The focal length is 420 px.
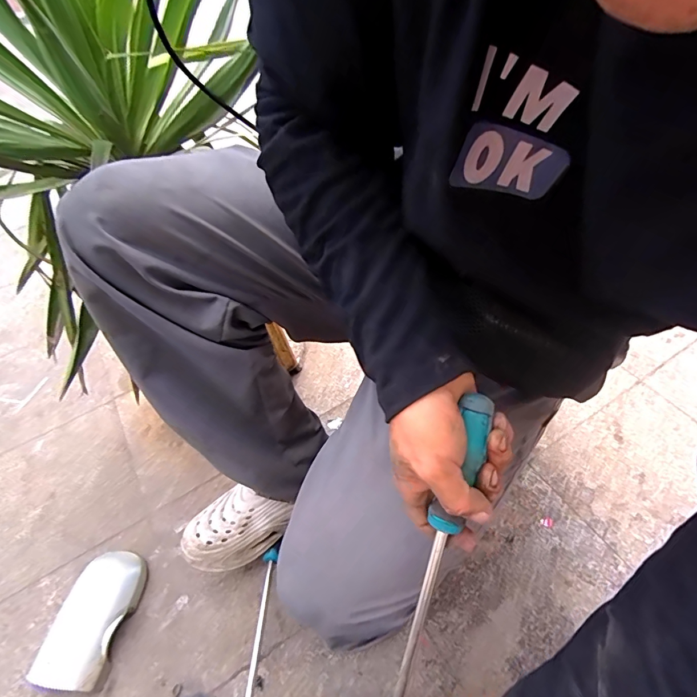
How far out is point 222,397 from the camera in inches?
19.87

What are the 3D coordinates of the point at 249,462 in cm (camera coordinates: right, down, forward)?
(-13.0, 15.1, 55.0)

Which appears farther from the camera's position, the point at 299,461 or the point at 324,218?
the point at 299,461

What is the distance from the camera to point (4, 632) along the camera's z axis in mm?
635

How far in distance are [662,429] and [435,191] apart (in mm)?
728

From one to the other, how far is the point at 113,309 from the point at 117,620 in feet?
1.576

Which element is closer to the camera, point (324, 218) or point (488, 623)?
point (324, 218)

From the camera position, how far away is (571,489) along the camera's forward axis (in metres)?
0.667

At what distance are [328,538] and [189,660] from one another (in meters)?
0.379

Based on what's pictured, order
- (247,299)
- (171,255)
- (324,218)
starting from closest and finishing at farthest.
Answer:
1. (324,218)
2. (171,255)
3. (247,299)

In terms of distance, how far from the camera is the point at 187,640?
59.6 cm

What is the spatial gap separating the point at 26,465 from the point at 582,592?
39.44 inches

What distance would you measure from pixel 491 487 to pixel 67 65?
461 mm

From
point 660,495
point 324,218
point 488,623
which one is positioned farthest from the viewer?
point 660,495

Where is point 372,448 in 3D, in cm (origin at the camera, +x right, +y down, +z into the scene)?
(2.4, 10.0, 41.1)

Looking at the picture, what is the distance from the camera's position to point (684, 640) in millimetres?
277

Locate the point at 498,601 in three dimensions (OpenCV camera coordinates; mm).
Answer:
(220, 371, 580)

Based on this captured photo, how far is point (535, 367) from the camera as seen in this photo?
36.2 centimetres

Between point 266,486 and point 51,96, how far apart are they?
26.59 inches

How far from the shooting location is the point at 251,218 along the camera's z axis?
0.429 metres

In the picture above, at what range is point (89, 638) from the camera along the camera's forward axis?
23.36 inches

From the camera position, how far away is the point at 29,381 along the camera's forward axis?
95.7 centimetres

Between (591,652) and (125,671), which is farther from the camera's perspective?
(125,671)
